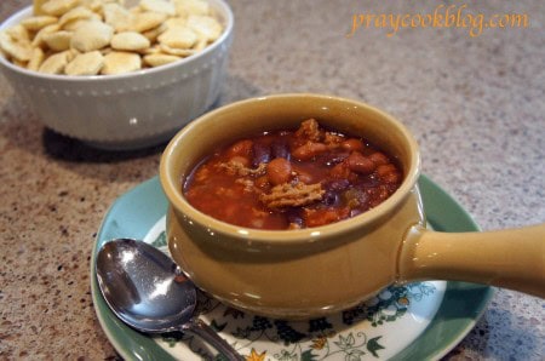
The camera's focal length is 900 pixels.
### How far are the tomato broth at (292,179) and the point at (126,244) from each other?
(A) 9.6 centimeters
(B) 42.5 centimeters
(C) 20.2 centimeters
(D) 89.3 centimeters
(A)

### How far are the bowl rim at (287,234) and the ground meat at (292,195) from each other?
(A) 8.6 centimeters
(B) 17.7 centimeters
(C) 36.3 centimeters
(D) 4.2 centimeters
(D)

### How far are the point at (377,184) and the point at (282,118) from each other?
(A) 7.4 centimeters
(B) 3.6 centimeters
(A)

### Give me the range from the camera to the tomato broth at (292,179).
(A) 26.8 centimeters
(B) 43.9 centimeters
(B)

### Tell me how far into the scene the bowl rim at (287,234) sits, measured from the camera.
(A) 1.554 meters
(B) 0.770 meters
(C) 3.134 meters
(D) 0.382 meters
(D)

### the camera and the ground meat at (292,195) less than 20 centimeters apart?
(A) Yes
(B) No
(B)

